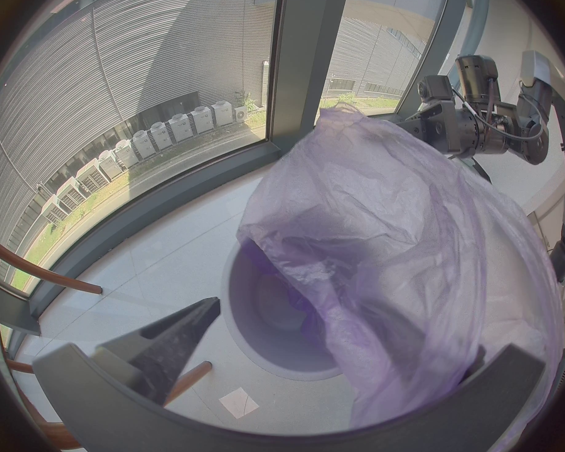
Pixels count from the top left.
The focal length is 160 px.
Tell me if the spot at pixel (368, 97) is farther away than the spot at pixel (211, 207).
yes

What's the z-distance of the spot at pixel (246, 146) from the camera? Answer in m.
0.560

Checking: how far is the spot at pixel (142, 231) from the spot at pixel (167, 288)? Answer in m.
0.213

